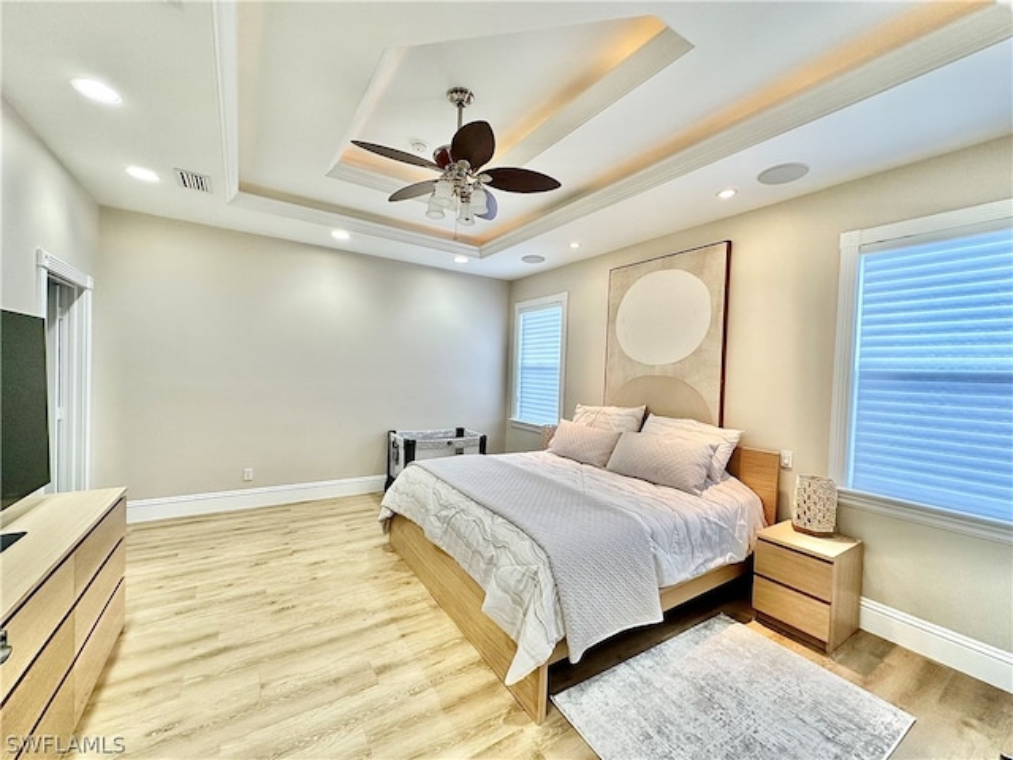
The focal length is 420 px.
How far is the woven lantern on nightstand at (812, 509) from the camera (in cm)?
250.0
